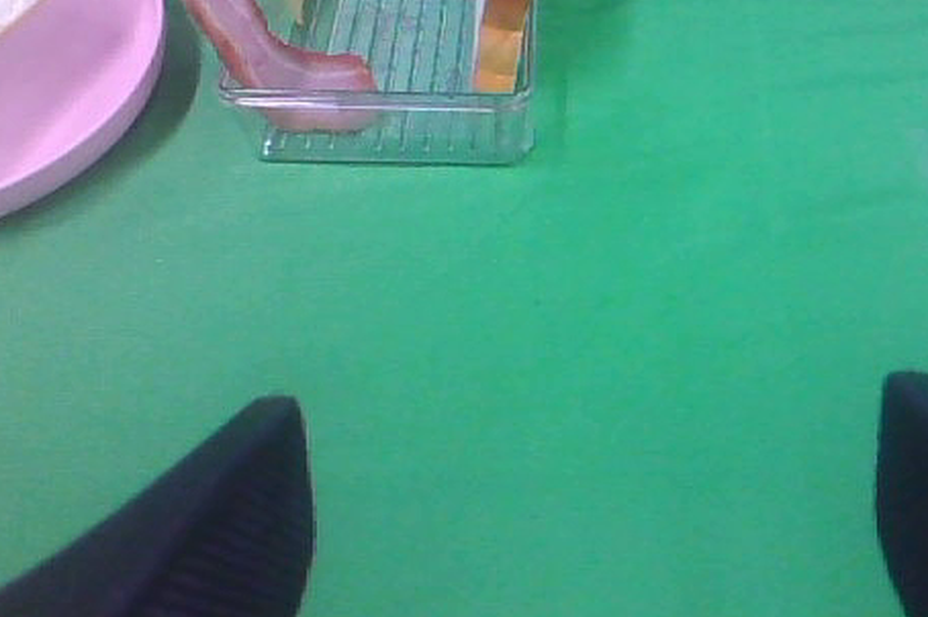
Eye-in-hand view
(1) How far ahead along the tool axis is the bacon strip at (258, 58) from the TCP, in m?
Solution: 0.341 m
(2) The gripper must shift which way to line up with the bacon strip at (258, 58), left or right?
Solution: Left
